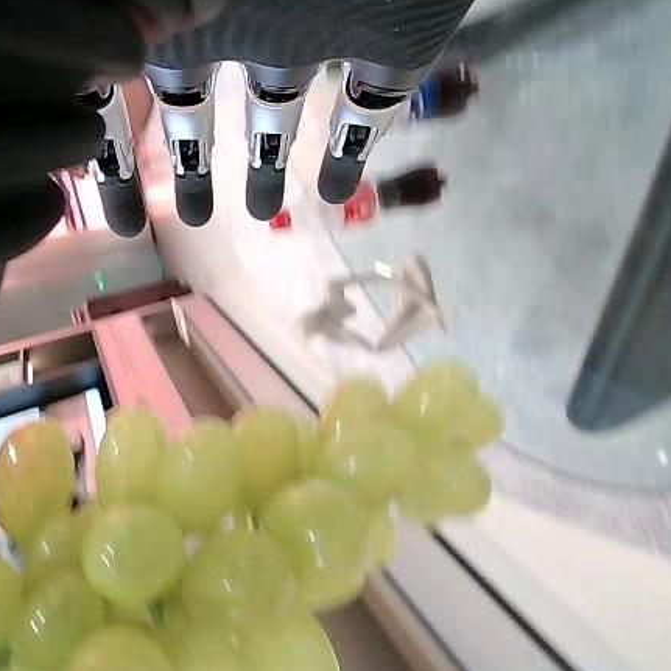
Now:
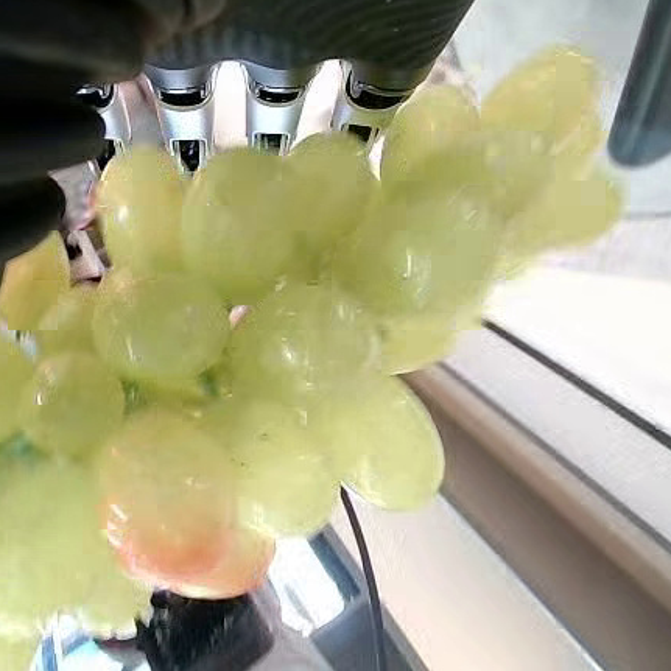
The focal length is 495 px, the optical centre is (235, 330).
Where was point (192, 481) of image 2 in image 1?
out of view
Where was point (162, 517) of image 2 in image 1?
out of view
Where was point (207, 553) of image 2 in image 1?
out of view
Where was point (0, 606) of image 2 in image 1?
out of view
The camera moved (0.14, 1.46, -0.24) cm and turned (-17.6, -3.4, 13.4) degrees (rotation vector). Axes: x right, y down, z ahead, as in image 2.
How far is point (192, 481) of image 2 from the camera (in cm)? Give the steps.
Match in image 1: out of view, so can't triangulate
Estimated depth ~ 8.5 cm
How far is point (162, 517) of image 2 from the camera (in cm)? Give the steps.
Match in image 1: out of view, so can't triangulate
Estimated depth ~ 8.2 cm
